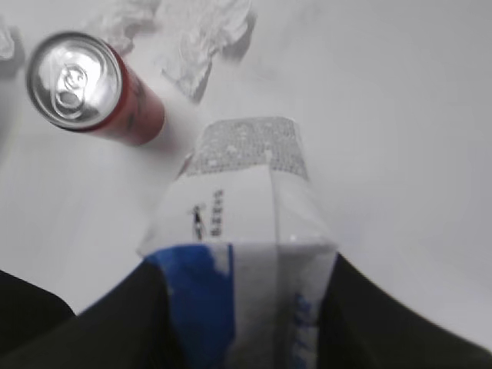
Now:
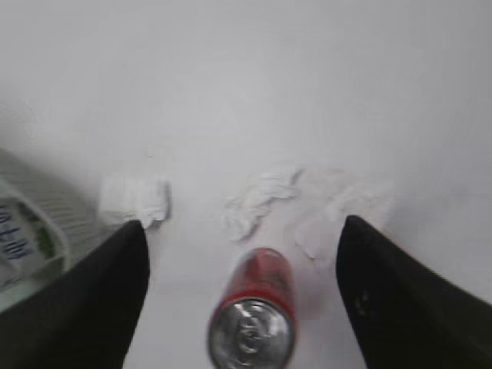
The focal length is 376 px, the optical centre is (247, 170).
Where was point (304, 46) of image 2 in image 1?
out of view
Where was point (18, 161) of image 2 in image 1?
out of view
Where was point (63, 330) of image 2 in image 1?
on the gripper
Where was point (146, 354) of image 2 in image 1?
[18, 210]
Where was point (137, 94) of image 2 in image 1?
out of view
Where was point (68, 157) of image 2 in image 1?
out of view
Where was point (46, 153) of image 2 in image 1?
out of view
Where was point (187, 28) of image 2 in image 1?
out of view
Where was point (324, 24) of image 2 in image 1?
out of view
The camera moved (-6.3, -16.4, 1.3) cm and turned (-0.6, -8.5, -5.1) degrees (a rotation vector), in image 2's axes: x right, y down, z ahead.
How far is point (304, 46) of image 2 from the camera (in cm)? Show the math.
Match in image 1: out of view, so can't triangulate
Depth by eye ≈ 36.6 cm
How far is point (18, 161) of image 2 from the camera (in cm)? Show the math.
Match in image 1: out of view, so can't triangulate
Depth by eye ≈ 38.0 cm
